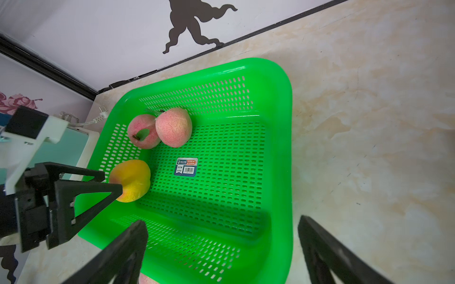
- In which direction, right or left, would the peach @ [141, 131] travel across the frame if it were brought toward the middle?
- right
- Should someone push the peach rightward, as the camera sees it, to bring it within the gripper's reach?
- yes
